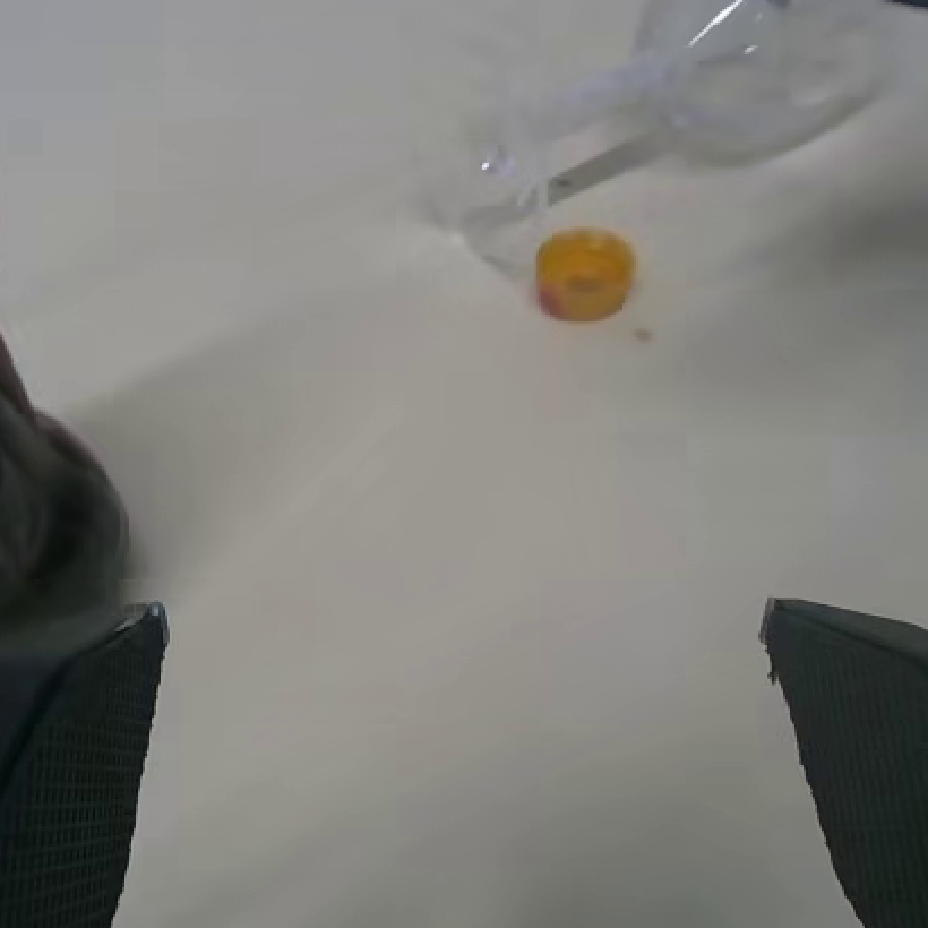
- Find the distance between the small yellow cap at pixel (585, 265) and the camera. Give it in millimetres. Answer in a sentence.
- The distance from the camera to the small yellow cap at pixel (585, 265) comes out to 262 millimetres.
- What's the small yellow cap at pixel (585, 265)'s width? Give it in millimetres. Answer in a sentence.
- A grasp on the small yellow cap at pixel (585, 265) requires a jaw opening of about 28 millimetres.
